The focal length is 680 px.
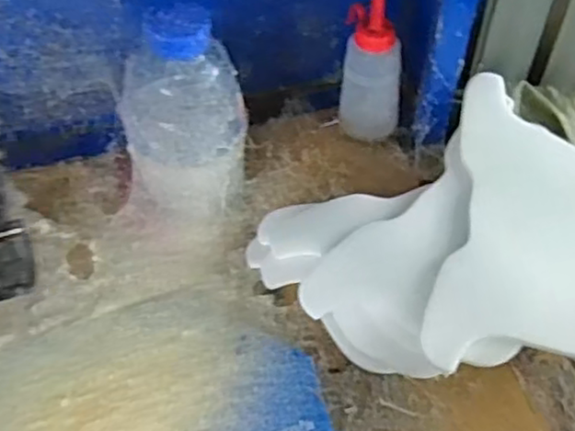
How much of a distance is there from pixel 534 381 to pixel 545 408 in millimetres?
19

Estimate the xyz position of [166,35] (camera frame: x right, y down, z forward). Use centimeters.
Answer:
(-7.5, -11.3, 42.9)

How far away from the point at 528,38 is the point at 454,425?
532 millimetres

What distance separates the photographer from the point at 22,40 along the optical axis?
541 mm

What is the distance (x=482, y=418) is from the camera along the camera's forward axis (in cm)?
46.2

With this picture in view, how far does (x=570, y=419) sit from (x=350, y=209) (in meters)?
0.21

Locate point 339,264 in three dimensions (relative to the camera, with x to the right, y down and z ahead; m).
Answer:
(0.037, 0.033, 0.480)

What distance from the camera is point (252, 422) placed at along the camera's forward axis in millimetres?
461

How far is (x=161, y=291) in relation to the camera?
52.6 centimetres

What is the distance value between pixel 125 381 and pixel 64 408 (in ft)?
0.13

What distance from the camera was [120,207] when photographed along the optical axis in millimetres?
566

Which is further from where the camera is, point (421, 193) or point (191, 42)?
point (421, 193)

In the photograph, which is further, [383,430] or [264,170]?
[264,170]

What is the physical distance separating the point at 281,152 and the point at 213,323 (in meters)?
0.17

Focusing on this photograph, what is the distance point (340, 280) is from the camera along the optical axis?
47.8cm

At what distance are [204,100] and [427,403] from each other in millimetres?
254

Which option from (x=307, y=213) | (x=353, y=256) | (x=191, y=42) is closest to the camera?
(x=191, y=42)

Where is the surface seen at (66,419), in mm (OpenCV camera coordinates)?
(-139, 129, 464)

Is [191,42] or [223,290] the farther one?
[223,290]

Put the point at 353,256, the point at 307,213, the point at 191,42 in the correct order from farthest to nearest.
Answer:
the point at 307,213, the point at 353,256, the point at 191,42

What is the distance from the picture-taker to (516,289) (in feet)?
1.53

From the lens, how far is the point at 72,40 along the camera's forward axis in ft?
1.81

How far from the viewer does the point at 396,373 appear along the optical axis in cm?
47.9
